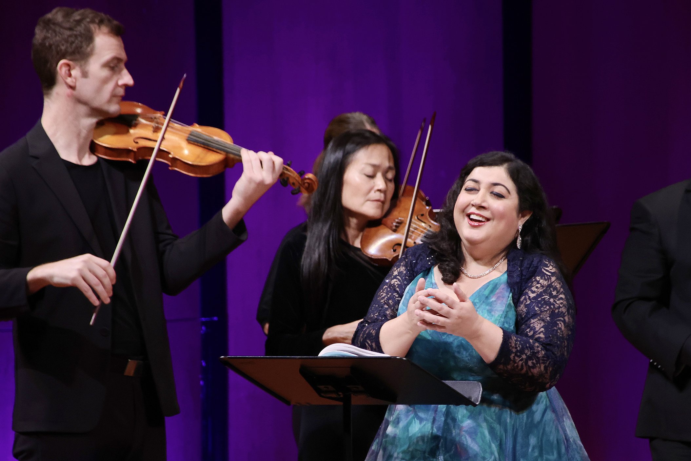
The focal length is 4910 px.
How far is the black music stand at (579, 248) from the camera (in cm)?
1234.0
